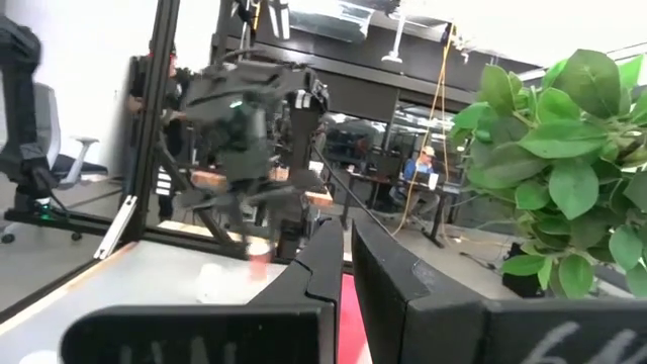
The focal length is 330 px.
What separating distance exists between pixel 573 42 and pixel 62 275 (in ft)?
16.395

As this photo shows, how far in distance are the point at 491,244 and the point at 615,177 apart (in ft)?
17.434

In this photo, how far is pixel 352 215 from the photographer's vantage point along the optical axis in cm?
458.1

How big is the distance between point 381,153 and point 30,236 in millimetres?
3790

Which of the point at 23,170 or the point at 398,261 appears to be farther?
the point at 23,170

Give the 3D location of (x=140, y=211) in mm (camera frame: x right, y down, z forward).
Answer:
(-411, 71, 749)

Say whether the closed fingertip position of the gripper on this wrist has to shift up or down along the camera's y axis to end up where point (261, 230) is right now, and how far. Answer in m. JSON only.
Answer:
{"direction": "down", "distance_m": 0.045}

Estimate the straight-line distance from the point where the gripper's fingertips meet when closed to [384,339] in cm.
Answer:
3.8

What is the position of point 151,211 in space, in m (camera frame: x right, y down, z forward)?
(-0.404, 0.074, 0.785)

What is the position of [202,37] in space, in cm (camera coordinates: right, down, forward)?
(-130.6, -156.4, 363.2)

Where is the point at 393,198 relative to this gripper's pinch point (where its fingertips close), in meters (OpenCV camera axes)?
(1.027, 0.243, 4.695)

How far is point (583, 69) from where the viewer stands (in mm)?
200

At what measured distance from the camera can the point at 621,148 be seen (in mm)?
200

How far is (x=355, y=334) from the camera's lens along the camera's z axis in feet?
1.567

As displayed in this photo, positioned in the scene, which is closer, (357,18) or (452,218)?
(357,18)

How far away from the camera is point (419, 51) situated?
15.471 ft

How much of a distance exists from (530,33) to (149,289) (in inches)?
187.97

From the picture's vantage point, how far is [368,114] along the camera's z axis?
485.4 cm

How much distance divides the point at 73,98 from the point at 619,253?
12.564 ft

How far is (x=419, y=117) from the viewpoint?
4848mm

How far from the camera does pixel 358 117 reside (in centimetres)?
485.4

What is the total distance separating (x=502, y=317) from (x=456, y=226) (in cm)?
564.0

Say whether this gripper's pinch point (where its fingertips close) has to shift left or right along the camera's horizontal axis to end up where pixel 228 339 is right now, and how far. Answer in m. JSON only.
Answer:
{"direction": "left", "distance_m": 0.021}

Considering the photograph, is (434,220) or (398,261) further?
(434,220)

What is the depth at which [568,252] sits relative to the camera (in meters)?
0.241

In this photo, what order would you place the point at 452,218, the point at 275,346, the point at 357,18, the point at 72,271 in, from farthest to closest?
the point at 452,218 > the point at 357,18 > the point at 72,271 > the point at 275,346

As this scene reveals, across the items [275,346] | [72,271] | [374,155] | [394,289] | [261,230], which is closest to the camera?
[275,346]
